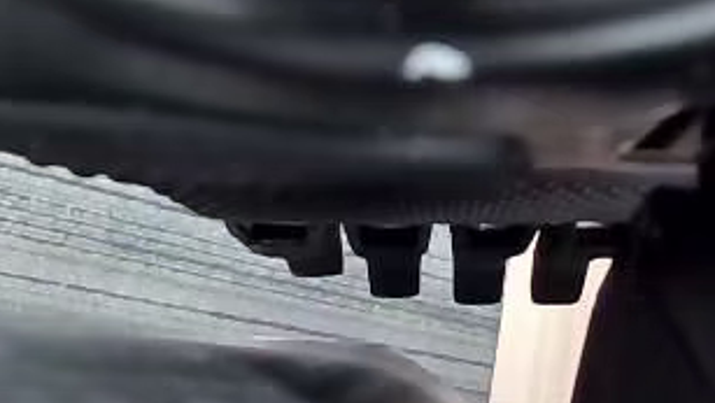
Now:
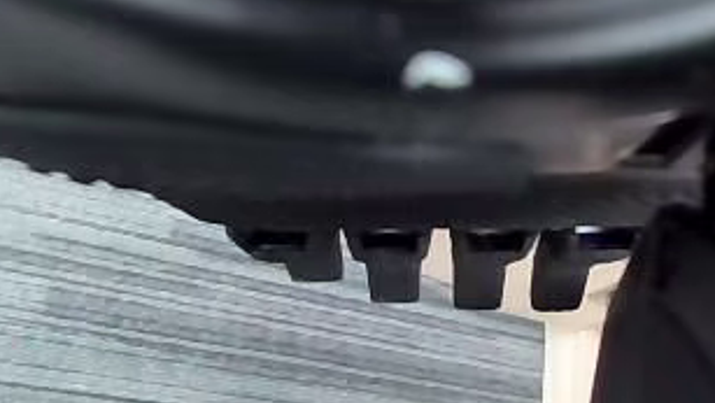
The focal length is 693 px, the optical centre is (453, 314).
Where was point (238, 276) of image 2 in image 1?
hidden
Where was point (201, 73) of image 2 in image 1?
on the gripper
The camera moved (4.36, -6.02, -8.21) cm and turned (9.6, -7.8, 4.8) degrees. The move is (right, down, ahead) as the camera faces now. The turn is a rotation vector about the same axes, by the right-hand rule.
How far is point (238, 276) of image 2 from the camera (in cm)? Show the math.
Match in image 1: hidden, so can't triangulate
Depth by eye ≈ 59.8 cm
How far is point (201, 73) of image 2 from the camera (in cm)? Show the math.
Match in image 1: it moves with the camera, so can't triangulate
Depth by eye ≈ 5.0 cm
